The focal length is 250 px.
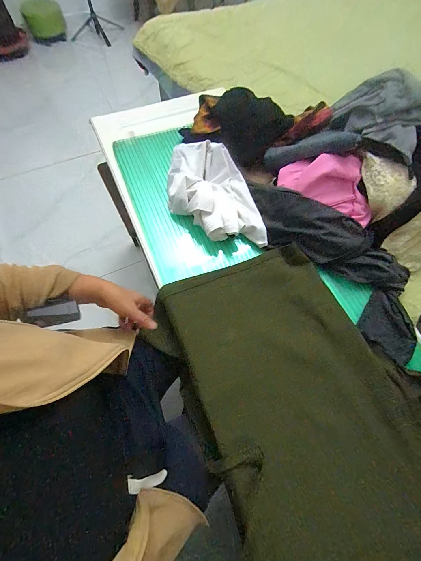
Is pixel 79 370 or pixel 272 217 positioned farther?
pixel 272 217

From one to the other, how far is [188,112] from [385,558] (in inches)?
40.19

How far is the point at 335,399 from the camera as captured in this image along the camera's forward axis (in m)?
0.46

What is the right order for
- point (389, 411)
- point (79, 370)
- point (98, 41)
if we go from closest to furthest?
point (79, 370) → point (389, 411) → point (98, 41)

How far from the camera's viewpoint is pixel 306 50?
0.92m

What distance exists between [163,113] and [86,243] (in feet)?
2.56

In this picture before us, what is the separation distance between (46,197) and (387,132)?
4.540 feet

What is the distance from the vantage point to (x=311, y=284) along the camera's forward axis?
52.0cm

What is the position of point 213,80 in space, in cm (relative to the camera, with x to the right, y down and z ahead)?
(1.2, -69.4, 88.1)

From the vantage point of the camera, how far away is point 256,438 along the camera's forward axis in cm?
46.1

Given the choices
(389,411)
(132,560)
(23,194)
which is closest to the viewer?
(132,560)

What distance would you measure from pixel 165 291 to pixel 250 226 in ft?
0.73

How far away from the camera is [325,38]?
923 mm

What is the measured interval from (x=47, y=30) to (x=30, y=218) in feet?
3.55

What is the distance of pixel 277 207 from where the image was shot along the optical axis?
1.734 feet

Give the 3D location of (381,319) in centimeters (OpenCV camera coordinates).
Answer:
(32.7, 7.4, 48.7)

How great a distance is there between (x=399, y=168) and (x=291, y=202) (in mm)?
212

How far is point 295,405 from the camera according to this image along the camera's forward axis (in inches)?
18.65

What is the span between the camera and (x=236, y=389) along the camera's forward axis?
501mm

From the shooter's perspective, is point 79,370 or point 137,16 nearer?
point 79,370

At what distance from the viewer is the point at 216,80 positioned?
879 mm

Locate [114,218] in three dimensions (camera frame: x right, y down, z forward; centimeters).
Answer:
(-47.9, -30.9, 126.8)
